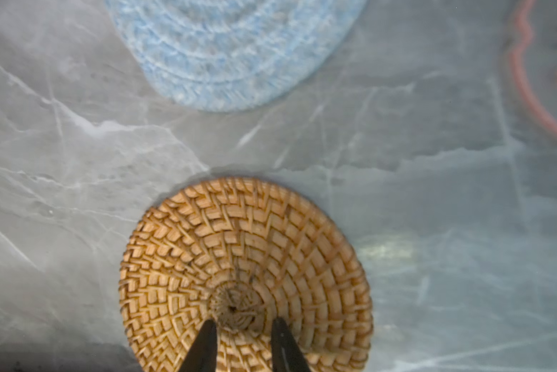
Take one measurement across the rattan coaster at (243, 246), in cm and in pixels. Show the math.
Physical span: about 10.6 cm
Edge pixels: (119, 296), (370, 296)
Span in the image = 370 - 119 = 251 px
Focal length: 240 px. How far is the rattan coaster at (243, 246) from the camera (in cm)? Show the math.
Depth = focal length * physical span / span in the image = 240 * 10.6 / 251 = 10.1 cm
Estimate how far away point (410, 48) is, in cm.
8.1
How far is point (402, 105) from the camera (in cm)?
8.4
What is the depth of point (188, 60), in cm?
9.4
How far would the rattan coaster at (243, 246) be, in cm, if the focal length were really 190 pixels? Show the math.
Depth = focal length * physical span / span in the image = 190 * 10.6 / 251 = 8.0 cm
